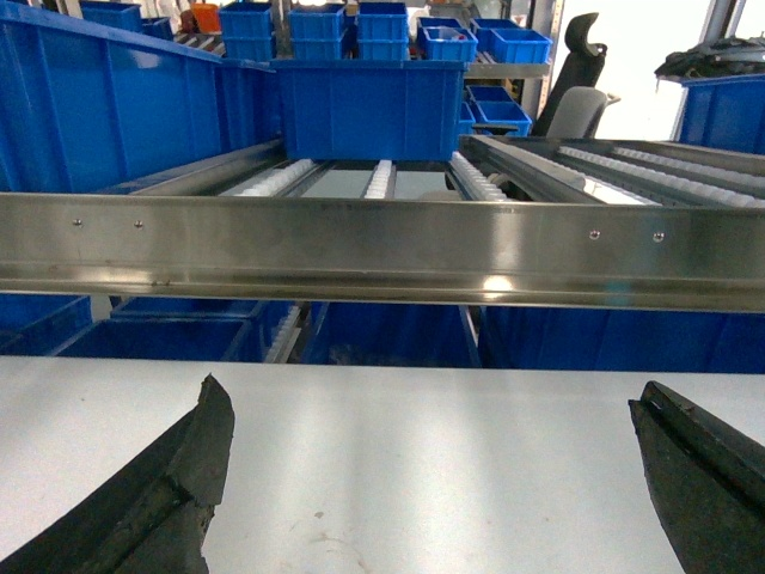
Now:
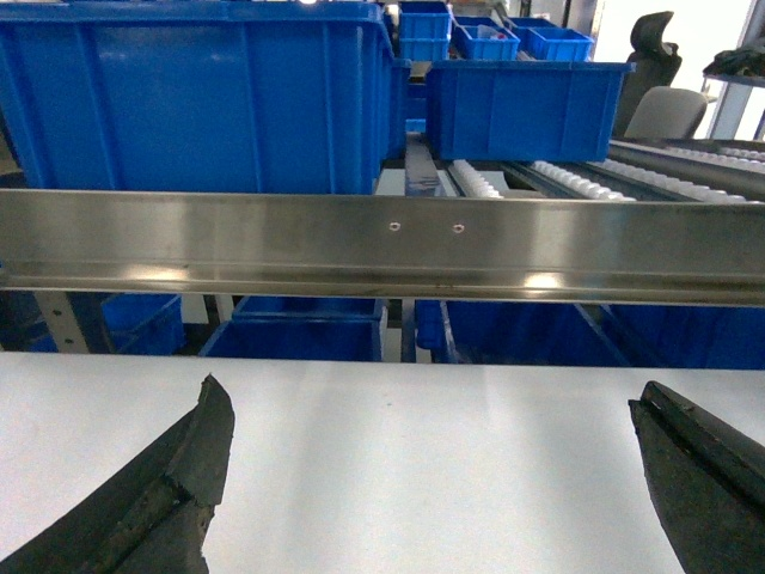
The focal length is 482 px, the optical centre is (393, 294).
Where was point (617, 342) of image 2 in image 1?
[480, 343]
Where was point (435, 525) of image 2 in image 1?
[40, 518]
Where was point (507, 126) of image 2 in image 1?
[349, 125]
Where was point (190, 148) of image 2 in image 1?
out of view
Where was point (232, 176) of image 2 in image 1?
out of view
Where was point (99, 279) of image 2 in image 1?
out of view
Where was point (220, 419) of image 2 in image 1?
on the gripper
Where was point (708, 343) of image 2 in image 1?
[540, 344]
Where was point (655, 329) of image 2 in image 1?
[505, 330]
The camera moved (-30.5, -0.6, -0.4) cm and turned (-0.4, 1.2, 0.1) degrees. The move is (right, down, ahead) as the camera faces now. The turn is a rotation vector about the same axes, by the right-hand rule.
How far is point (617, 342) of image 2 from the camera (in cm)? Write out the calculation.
Match in image 1: (480, 343)
Lens distortion: small
With the camera's turn undone = (480, 343) rotated by (0.4, -1.2, -0.1) degrees = (470, 339)
Shift in x = 470 − 617 = -147 px
Pixels from centre = 470 − 393 = 77 px
Depth = (focal length × move right − pixels from centre × move ahead) ÷ shift = (482 × (-30.5) − 77 × (-0.4)) ÷ (-147) = (-14701 − (-30.8)) ÷ (-147) = -14670.2 ÷ (-147) = 99.8 cm
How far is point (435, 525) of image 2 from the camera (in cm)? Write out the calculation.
Match in image 1: (40, 518)
Lens distortion: small
With the camera's turn undone = (40, 518) rotated by (0.4, -1.2, -0.1) degrees = (26, 518)
Shift in x = 26 − 435 = -409 px
Pixels from centre = 26 − 393 = -367 px
Depth = (focal length × move right − pixels from centre × move ahead) ÷ shift = (482 × (-30.5) − (-367) × (-0.4)) ÷ (-409) = (-14701 − 146.8) ÷ (-409) = -14847.8 ÷ (-409) = 36.3 cm
